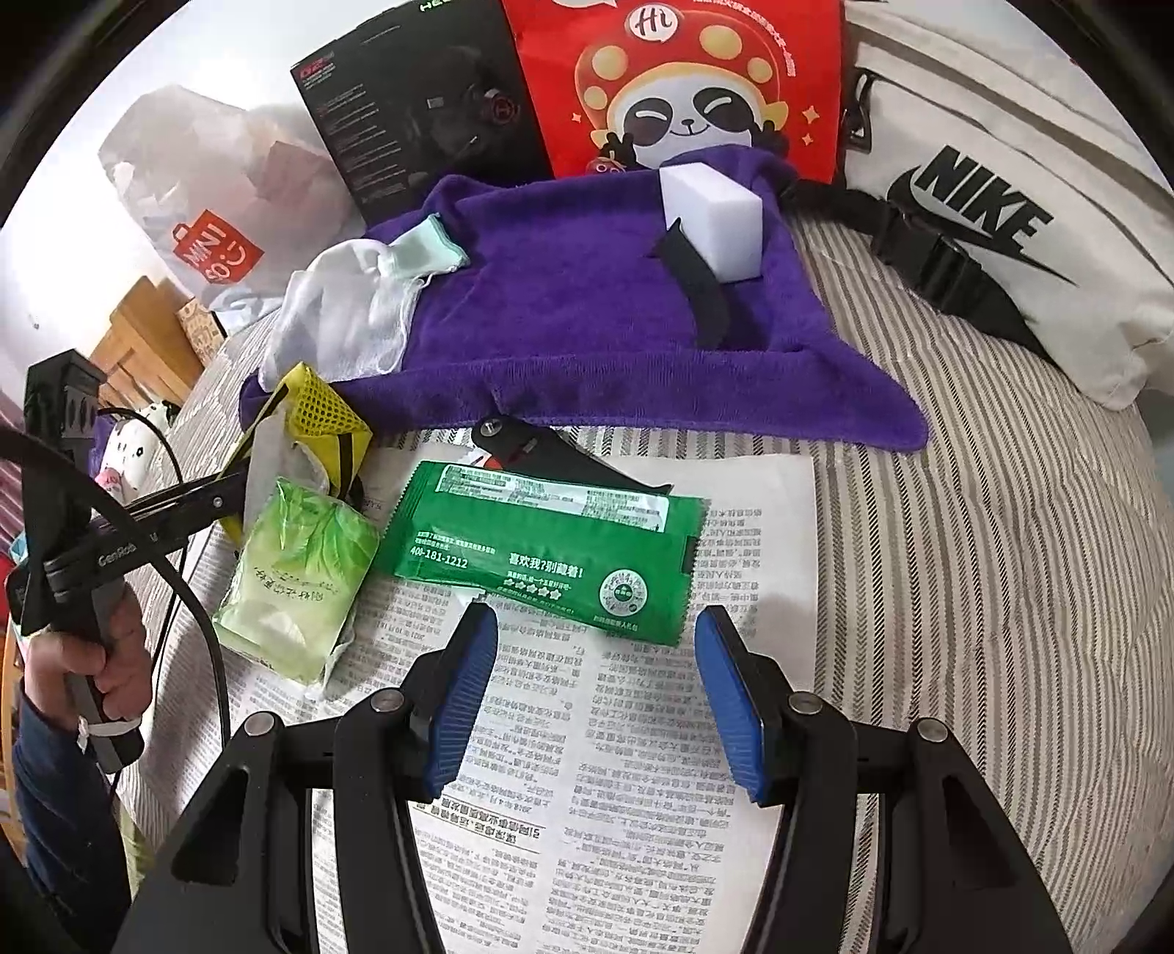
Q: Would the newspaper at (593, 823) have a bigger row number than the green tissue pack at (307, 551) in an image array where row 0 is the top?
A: yes
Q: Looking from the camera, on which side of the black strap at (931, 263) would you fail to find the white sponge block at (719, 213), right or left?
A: right
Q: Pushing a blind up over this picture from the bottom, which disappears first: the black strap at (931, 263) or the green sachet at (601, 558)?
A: the green sachet
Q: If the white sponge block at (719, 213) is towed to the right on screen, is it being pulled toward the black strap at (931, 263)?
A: yes
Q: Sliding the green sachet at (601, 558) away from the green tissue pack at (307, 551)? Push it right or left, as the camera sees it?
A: right
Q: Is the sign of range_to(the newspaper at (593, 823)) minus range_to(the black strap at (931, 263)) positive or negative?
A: negative
